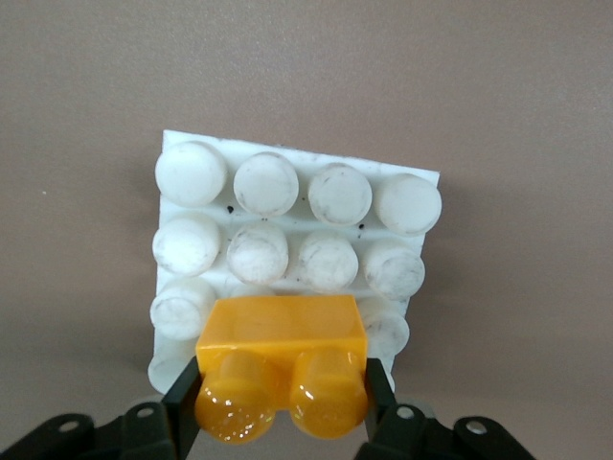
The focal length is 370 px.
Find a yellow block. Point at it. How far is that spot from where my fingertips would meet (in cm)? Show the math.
Where the fingertips would meet: at (286, 374), depth ≈ 16.4 cm
Yellow block: at (273, 354), depth ≈ 13.2 cm
Ahead = object depth - fingertip depth = 13.2 - 16.4 = -3.2 cm
Right of the fingertips ≈ -0.2 cm
Down from the fingertips ≈ -2.0 cm
Straight-line distance = √(ahead² + right² + down²) = √((-3.2)² + (-0.2)² + (-2.0)²) = 3.8 cm
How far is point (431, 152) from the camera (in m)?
0.179
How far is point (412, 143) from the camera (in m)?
0.177
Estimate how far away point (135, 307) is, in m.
0.189
